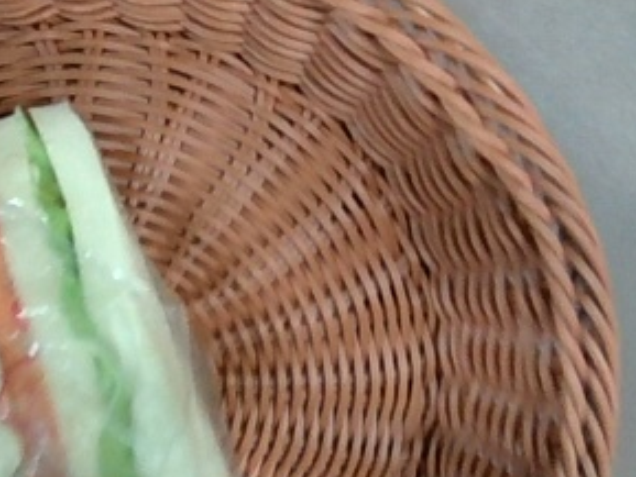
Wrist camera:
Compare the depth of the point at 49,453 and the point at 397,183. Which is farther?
point at 397,183
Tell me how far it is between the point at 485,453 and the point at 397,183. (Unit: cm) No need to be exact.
8
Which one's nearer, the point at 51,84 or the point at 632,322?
point at 51,84
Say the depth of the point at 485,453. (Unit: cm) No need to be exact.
26
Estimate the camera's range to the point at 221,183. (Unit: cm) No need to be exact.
25
